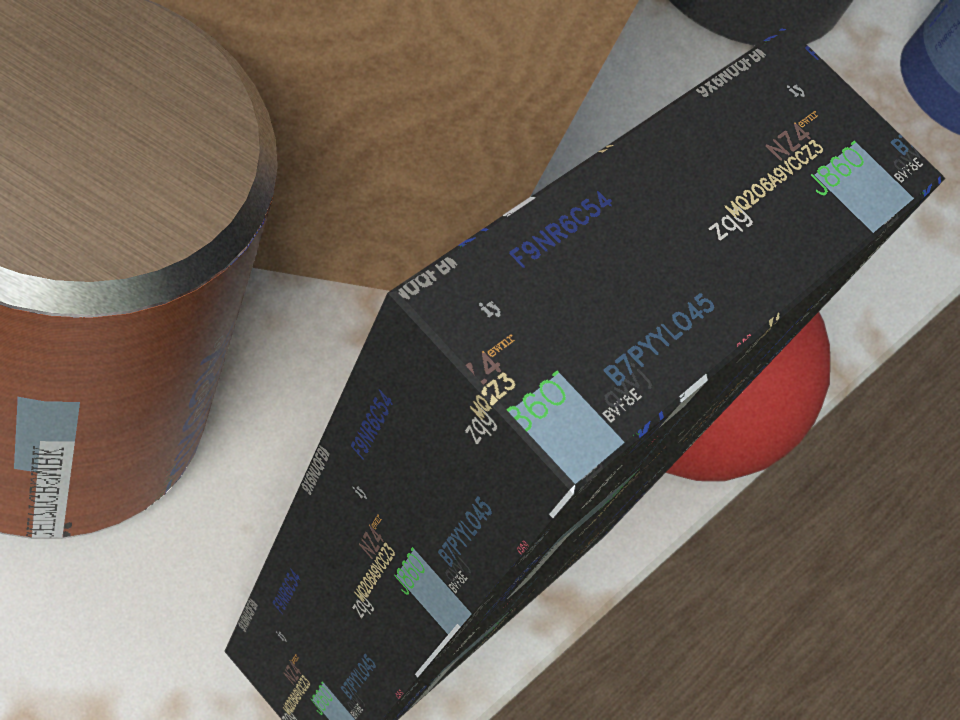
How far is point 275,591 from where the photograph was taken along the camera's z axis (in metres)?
0.293

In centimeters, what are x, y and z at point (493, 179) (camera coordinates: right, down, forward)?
(0.3, -4.3, 35.3)

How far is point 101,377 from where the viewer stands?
0.270 metres

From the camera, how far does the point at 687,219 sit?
224mm

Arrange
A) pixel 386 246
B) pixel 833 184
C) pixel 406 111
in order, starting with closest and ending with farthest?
1. pixel 833 184
2. pixel 406 111
3. pixel 386 246

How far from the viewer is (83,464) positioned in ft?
0.990

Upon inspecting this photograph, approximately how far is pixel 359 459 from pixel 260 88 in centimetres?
12.1

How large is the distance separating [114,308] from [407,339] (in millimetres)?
69

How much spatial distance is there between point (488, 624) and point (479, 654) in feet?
0.187

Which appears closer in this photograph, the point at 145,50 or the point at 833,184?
the point at 833,184

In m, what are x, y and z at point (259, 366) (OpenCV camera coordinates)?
(-0.056, 0.002, 0.375)

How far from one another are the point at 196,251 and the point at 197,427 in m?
0.083

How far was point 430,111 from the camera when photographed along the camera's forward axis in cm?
33.2

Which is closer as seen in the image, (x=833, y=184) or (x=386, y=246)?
(x=833, y=184)

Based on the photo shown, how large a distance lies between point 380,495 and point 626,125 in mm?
242

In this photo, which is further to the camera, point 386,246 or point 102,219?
point 386,246

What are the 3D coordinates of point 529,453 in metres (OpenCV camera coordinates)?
(0.007, 0.013, 0.198)

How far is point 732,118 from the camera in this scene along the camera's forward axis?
9.33 inches

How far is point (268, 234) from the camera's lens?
0.375 metres

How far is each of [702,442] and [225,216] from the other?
145 millimetres

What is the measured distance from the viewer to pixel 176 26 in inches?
10.99

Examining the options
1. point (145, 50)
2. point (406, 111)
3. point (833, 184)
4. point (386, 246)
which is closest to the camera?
point (833, 184)

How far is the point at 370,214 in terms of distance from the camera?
0.367m
